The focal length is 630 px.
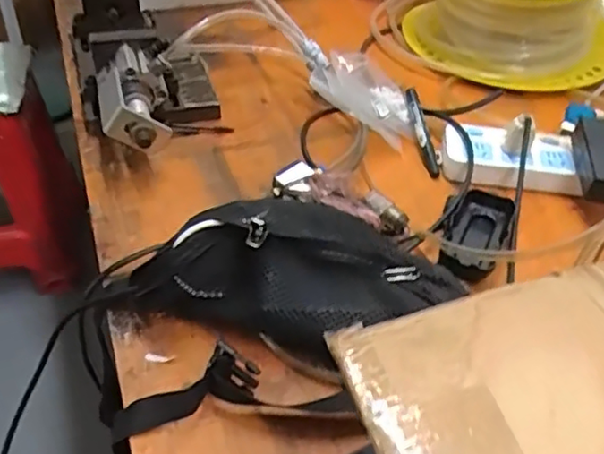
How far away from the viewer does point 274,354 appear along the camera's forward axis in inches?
19.29

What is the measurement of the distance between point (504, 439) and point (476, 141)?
1.467 ft

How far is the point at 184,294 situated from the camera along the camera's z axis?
1.608 ft

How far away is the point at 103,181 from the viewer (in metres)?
0.656

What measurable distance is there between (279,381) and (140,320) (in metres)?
0.132

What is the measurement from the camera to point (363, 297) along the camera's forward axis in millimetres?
484

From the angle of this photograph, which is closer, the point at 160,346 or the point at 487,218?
the point at 160,346

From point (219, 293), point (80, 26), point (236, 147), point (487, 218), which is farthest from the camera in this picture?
point (80, 26)

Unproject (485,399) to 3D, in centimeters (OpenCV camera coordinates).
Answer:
(9.3, 8.8, 31.1)

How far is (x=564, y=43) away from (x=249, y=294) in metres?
0.608

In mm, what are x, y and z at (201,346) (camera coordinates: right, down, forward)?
(-79, 95, 496)

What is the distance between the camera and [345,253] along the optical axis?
1.543 feet

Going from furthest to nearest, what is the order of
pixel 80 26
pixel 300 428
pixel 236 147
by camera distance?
pixel 80 26
pixel 236 147
pixel 300 428

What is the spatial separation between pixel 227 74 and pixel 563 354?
60.7cm

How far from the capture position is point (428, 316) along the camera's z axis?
1.183 ft

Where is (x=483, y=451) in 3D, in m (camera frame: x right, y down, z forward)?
(0.087, 0.107, 0.290)

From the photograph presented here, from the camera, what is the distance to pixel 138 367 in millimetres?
479

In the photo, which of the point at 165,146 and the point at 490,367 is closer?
the point at 490,367

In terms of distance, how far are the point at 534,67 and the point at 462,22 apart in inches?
4.67

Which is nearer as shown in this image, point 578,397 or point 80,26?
point 578,397

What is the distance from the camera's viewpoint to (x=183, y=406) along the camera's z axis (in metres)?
0.443

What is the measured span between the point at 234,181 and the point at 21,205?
2.987 feet

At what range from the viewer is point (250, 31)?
920 millimetres
